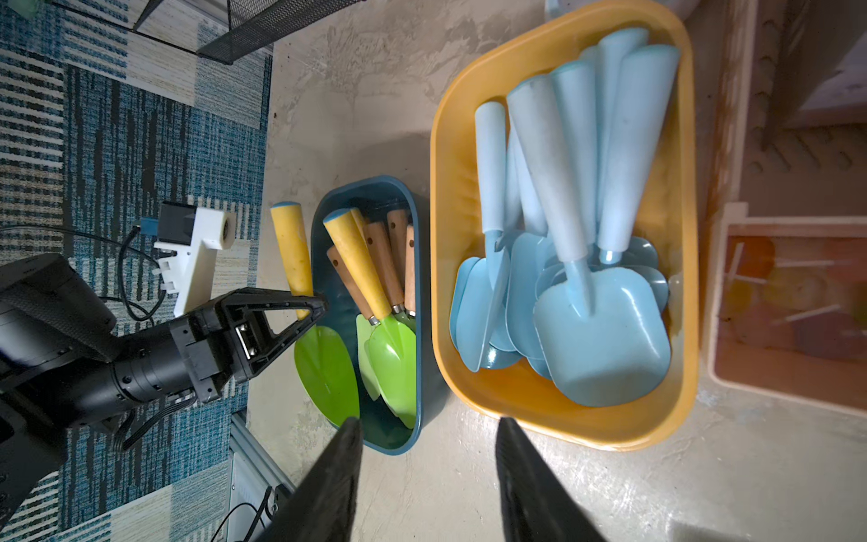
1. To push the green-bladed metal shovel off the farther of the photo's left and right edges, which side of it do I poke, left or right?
Left.
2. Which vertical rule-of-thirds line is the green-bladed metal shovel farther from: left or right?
Right.
